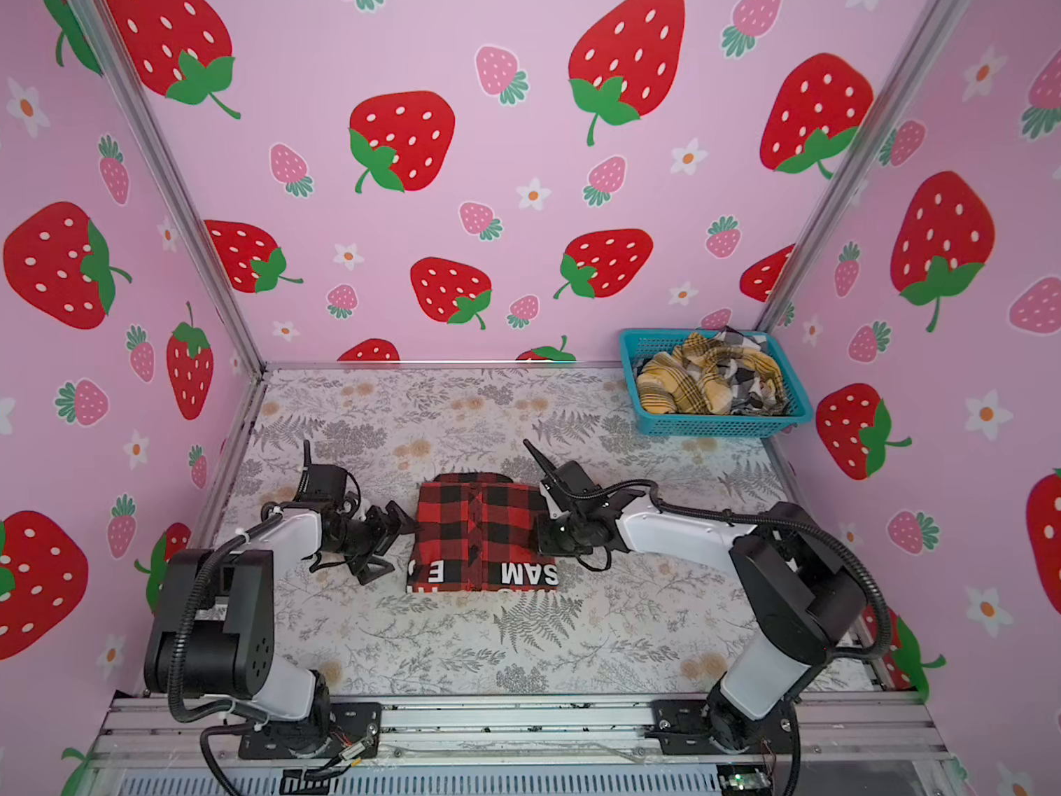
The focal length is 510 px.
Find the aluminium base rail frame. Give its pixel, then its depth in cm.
(413, 730), 76.5 cm
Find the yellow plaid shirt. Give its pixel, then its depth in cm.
(690, 379), 105.9 cm
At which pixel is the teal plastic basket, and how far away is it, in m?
(684, 383), 1.058 m
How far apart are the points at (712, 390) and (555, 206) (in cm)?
49.0
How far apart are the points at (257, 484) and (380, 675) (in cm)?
45.2
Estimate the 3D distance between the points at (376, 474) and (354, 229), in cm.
48.9
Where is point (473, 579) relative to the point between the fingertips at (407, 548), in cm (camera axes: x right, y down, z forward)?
11.7, 3.9, -4.9
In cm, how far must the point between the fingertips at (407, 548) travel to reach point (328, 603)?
16.1
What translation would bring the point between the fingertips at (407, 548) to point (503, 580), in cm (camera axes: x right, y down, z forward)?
16.7, 4.1, -4.8
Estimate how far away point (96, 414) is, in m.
0.748
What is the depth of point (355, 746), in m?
0.721
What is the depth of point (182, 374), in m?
0.959
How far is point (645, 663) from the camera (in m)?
0.816
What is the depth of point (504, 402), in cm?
117.0
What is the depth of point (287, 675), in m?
0.595
